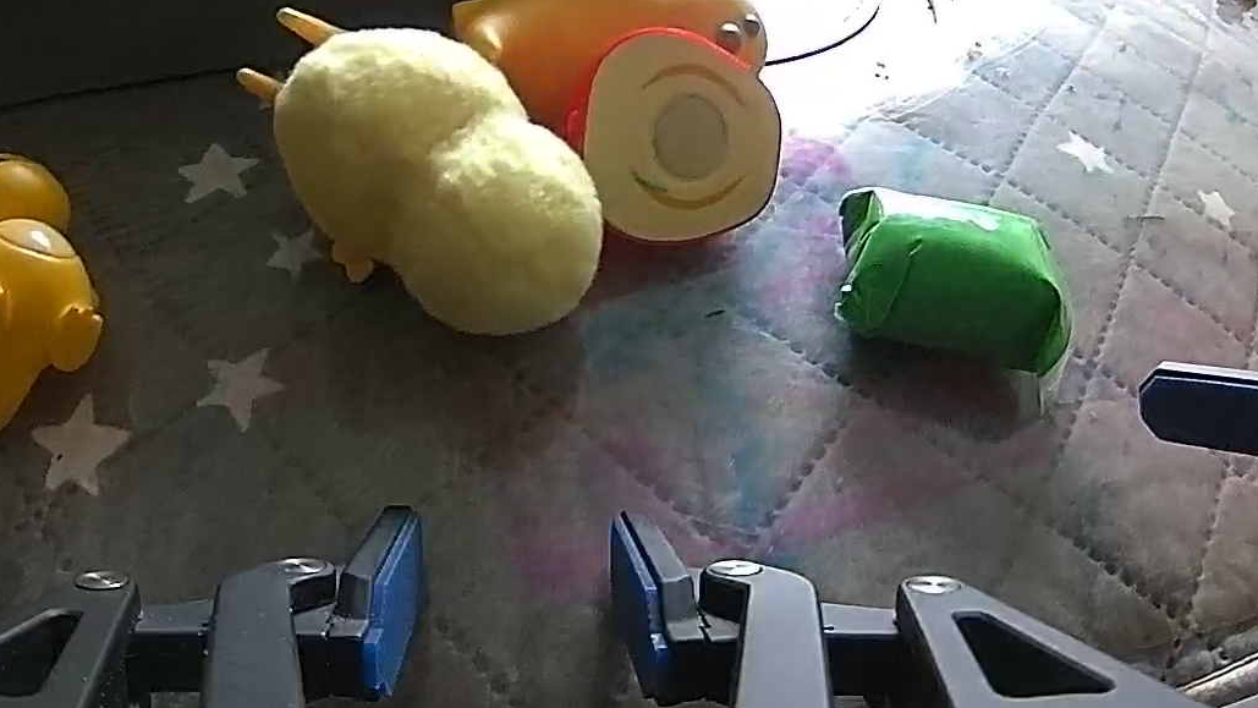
<question>Which vertical edge of the picture, right or left, is furthest from the green packet at (941, 274)?</question>
<answer>left</answer>
<question>If sunlight bounced off a mirror at the yellow plastic duck at (5, 274) and landed on the pale yellow plush chick at (412, 153), which way in the frame would the reflected light travel, right or left?</question>
<answer>right</answer>
<question>From the viewpoint of someone facing the lens, which side is the green packet at (941, 274) on when compared to the pale yellow plush chick at (412, 153), right or left?</question>
<answer>left</answer>
<question>After a quarter turn clockwise of the image, which of the pale yellow plush chick at (412, 153) or the green packet at (941, 274) lies closer to the right edge?</question>
<answer>the pale yellow plush chick</answer>
